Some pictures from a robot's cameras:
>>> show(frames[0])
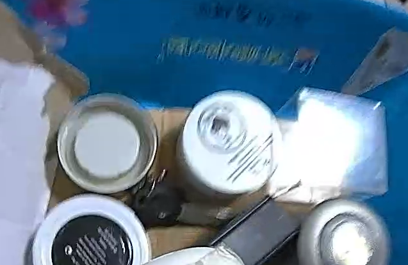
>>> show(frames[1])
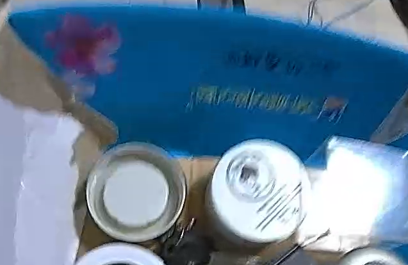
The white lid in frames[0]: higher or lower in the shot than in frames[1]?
higher
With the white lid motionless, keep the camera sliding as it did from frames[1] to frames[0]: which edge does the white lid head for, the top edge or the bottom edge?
the top edge
